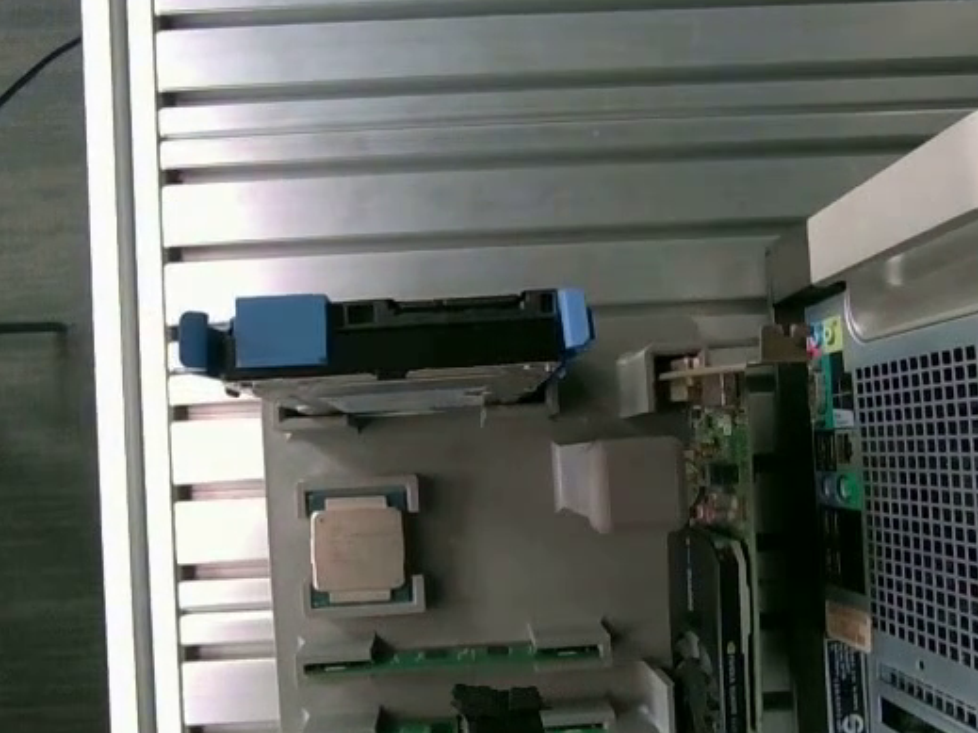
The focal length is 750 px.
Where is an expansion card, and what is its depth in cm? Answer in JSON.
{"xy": [713, 626], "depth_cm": 29.5}
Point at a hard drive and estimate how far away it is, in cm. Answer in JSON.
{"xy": [409, 340], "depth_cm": 21.6}
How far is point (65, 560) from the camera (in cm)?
120.9
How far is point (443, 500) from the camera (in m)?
0.36
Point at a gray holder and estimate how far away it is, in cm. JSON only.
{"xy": [492, 543], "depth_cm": 36.2}
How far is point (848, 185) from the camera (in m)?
0.38
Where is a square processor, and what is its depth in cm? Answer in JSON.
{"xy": [360, 547], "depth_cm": 34.8}
